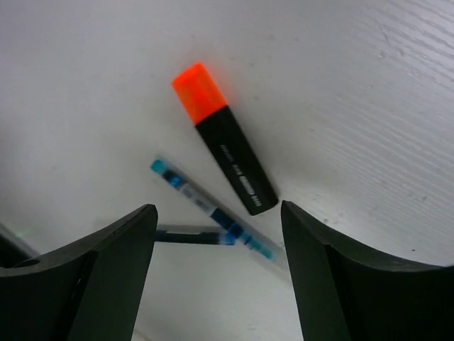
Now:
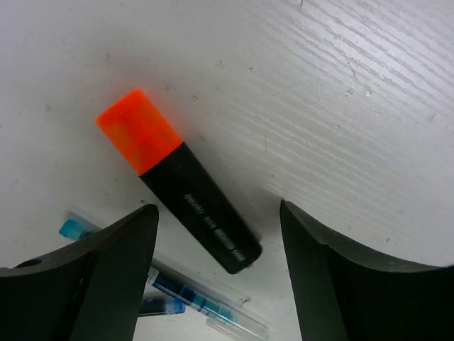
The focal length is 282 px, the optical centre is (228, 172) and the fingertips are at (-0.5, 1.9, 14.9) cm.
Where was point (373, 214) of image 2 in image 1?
[407, 171]
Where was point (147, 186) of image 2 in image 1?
[200, 134]
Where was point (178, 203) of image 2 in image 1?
[216, 150]
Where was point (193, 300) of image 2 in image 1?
[239, 235]
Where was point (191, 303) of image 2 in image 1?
[237, 238]
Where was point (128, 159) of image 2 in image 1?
[189, 113]
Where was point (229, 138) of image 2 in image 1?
[275, 98]
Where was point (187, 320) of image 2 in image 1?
[236, 251]
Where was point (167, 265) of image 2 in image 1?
[221, 201]
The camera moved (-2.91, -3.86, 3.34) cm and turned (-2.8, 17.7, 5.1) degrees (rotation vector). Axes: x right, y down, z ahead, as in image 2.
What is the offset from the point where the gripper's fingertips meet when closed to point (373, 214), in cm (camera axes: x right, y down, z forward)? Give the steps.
In image 1: (407, 171)
Lens distortion: small
With the camera's turn undone = (407, 171) rotated by (2.8, -17.7, -5.1) degrees = (301, 148)
Shift in x = 301 − 373 = -72 px
Pixels from centre = 301 − 228 = 73 px
Depth = (focal length × move right − pixels from centre × move ahead) / shift = (282 × (-2.91) − 73 × 3.34) / (-72) = (-820.62 − 243.82) / (-72) = -1064.44 / (-72) = 14.8 cm
Right of the camera = (x − centre x) × depth / focal length = (373 − 228) × 14.8 / 282 = 7.6 cm
Down from the camera = (y − centre y) × depth / focal length = (214 − 172) × 14.8 / 282 = 2.2 cm
From the fingertips = (right, down, depth) − fingertips = (7.6, 2.2, 14.8) − (-0.5, 1.9, 14.9) = (8.1, 0.3, -0.1) cm
Between the fingers? no
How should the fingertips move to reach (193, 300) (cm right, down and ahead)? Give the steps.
In image 1: (239, 235)
Lens distortion: small
With the camera's turn undone = (239, 235) rotated by (2.8, -17.7, -5.1) degrees = (156, 225)
Shift in y = 225 − 300 = -75 px
Pixels from centre = 225 − 172 = 53 px
Depth = (focal length × move down − pixels from centre × move ahead) / shift = (282 × (-3.86) − 53 × 3.34) / (-75) = (-1088.52 − 177.02) / (-75) = -1265.54 / (-75) = 16.9 cm
Right of the camera = (x − centre x) × depth / focal length = (193 − 228) × 16.9 / 282 = -2.1 cm
Down from the camera = (y − centre y) × depth / focal length = (300 − 172) × 16.9 / 282 = 7.7 cm
From the fingertips = (right, down, depth) − fingertips = (-2.1, 7.7, 16.9) − (-0.5, 1.9, 14.9) = (-1.6, 5.8, 2.0) cm
Between the fingers? no
